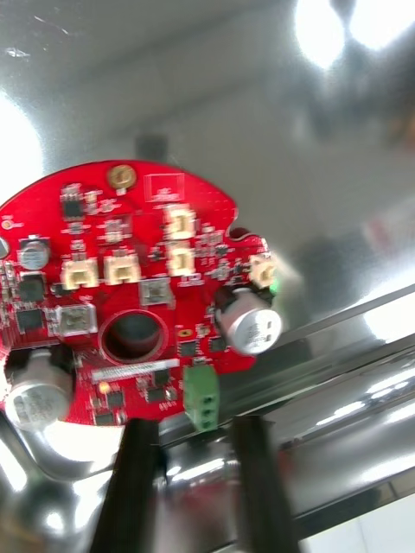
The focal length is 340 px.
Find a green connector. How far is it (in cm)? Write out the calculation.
Pixel: (201, 386)
Opposite edges: (201, 365), (201, 431)
Size in the image = 431 - 365 = 66 px
True size: about 2.1 cm
Distance from the camera = focal length * true size / size in the image = 340 * 2.1 / 66 = 10.8 cm
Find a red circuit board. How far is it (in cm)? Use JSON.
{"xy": [140, 219], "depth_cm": 9.3}
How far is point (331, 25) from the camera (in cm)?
10.1
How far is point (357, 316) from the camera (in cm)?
12.7
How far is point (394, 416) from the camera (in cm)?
12.9
